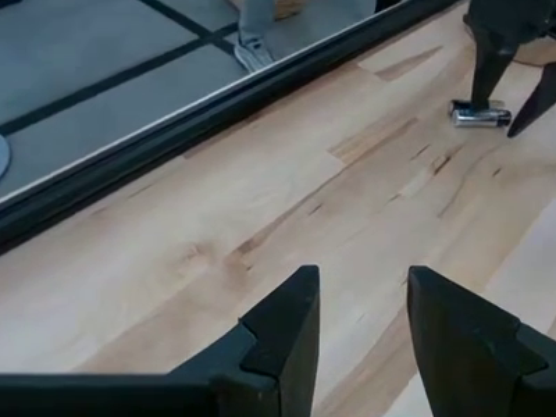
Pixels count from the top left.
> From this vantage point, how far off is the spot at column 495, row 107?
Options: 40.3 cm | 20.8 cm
40.3 cm
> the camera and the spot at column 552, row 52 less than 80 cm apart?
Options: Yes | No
Yes
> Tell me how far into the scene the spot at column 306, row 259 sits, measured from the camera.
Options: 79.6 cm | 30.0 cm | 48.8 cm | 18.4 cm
30.0 cm
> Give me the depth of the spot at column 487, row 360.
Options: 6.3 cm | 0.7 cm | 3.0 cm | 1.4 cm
6.3 cm
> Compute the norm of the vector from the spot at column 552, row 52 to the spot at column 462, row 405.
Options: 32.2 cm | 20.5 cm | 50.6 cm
50.6 cm
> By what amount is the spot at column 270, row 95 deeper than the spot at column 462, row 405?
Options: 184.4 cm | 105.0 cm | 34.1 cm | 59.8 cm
34.1 cm
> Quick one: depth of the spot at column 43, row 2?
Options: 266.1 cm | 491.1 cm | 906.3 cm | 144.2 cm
266.1 cm
